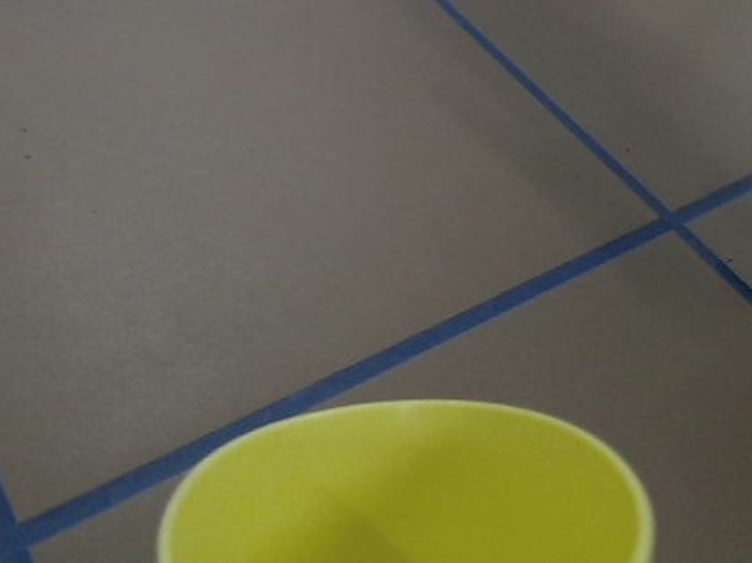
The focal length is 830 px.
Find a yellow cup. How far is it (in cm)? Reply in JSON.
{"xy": [382, 504], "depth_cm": 16.0}
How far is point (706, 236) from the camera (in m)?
0.504
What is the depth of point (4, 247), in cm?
39.0
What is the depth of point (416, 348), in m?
0.402
